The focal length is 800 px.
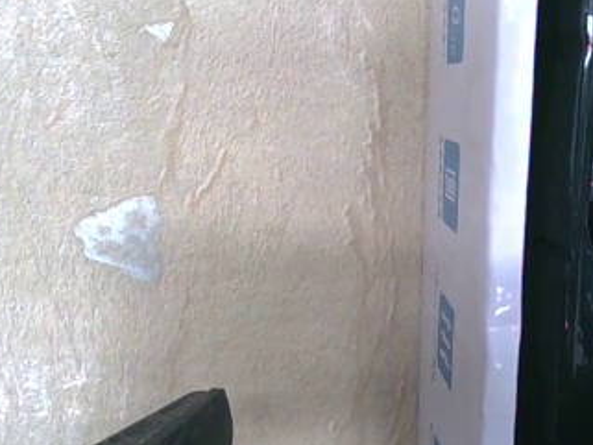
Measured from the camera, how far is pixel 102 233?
0.171 metres

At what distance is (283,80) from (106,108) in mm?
34

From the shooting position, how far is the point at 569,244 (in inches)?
4.66

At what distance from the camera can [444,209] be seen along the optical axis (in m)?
0.137

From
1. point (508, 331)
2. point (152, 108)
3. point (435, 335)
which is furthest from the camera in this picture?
point (152, 108)

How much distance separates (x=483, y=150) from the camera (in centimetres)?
11.4

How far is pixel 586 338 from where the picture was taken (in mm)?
122

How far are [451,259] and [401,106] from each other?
4.8 cm

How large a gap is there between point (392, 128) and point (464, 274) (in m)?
0.053

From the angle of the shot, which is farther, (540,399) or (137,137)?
(137,137)

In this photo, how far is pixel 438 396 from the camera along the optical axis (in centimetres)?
14.4

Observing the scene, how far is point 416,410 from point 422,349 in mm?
20

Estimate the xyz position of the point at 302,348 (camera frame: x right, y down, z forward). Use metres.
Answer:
(0.002, 0.028, 0.177)

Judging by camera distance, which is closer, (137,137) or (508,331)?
(508,331)

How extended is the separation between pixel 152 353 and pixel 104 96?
53mm

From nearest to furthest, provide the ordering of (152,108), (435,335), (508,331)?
1. (508,331)
2. (435,335)
3. (152,108)

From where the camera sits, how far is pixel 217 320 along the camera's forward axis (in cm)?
17.5

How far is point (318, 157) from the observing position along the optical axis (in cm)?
17.0

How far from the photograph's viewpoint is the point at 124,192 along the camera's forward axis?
0.170 metres

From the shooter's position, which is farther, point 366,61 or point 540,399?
point 366,61

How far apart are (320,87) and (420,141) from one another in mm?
23

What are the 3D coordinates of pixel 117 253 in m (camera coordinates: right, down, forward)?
(-0.035, 0.007, 0.172)

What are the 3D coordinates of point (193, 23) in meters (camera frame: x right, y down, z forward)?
(-0.019, -0.038, 0.165)
